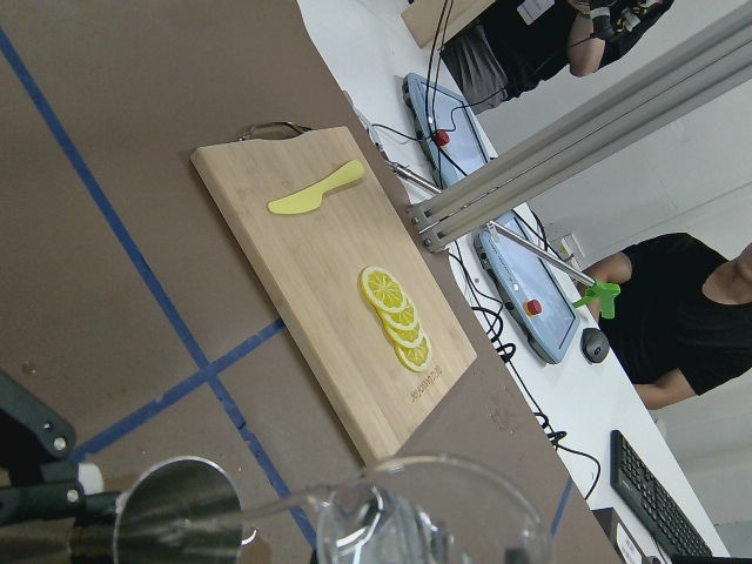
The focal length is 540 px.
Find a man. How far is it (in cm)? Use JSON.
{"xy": [679, 329], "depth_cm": 157.8}
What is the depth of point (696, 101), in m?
0.516
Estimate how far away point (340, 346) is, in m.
0.508
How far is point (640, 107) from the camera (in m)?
0.537
